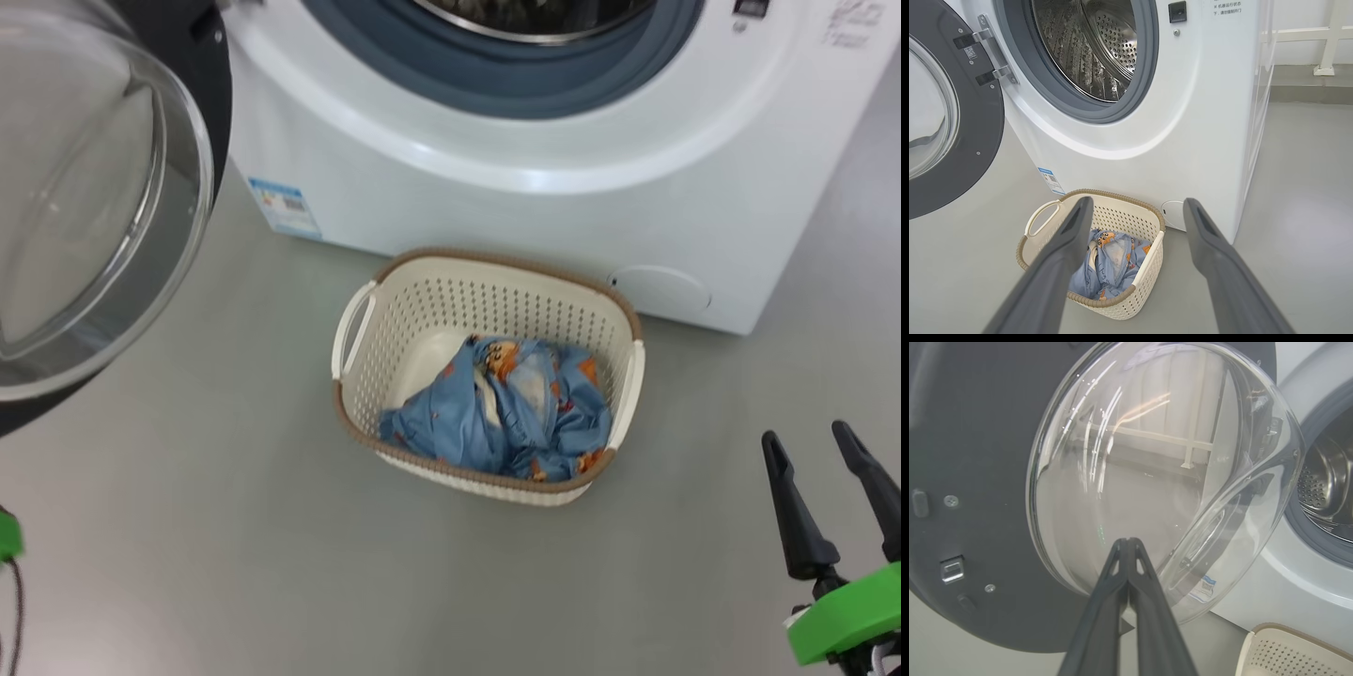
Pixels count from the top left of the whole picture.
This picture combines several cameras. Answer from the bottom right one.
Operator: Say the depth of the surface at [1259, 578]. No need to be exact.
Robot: 50 centimetres
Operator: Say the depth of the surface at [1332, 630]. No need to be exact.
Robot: 45 centimetres
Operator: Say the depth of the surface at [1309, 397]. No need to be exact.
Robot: 32 centimetres
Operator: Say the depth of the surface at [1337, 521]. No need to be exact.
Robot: 39 centimetres
